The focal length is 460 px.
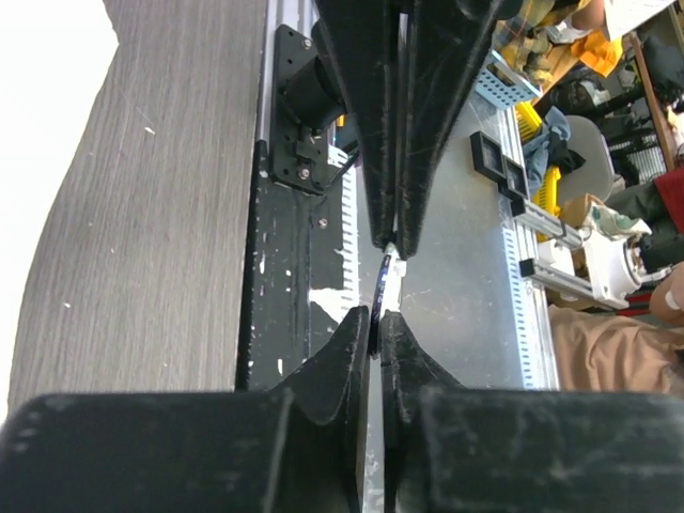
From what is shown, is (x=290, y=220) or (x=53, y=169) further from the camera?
(x=290, y=220)

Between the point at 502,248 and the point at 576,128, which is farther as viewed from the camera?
the point at 576,128

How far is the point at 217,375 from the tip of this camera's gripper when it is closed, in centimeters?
26.8

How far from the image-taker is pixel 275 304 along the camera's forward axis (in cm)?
43.4

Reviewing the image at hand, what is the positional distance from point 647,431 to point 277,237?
43.5 centimetres

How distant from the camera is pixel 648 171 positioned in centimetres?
333.9

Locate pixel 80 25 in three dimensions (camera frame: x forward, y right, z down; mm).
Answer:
(363, -196, -175)

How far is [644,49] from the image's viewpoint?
2658 millimetres

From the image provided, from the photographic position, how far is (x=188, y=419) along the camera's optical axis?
0.110 ft

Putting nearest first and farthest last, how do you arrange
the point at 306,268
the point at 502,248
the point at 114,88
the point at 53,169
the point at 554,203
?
the point at 53,169
the point at 114,88
the point at 306,268
the point at 502,248
the point at 554,203

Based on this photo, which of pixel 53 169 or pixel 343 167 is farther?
pixel 343 167

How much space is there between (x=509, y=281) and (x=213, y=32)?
21.83 inches

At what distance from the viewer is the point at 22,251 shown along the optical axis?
31.2 cm

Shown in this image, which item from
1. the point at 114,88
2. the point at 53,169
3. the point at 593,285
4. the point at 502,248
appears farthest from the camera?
the point at 593,285

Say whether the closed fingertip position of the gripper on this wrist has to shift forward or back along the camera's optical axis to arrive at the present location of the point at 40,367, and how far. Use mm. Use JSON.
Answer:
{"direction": "forward", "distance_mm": 158}

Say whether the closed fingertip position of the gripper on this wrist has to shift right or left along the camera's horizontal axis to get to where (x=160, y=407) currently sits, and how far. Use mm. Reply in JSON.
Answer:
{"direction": "left", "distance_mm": 22}

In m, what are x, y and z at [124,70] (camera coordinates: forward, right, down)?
(0.401, -0.181, -0.156)

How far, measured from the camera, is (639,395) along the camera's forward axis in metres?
0.032

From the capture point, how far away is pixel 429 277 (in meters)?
0.602

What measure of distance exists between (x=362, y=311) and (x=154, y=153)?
1.062ft

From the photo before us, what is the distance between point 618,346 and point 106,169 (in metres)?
0.978

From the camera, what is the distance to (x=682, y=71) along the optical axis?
2.666 m

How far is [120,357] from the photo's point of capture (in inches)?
13.36

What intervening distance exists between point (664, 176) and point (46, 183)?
279.5cm

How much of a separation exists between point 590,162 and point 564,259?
0.717 m

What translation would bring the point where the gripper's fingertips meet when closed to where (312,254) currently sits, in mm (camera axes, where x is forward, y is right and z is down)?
(329, -38, -20)

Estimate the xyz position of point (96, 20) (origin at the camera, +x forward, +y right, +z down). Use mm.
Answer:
(370, -189, -182)
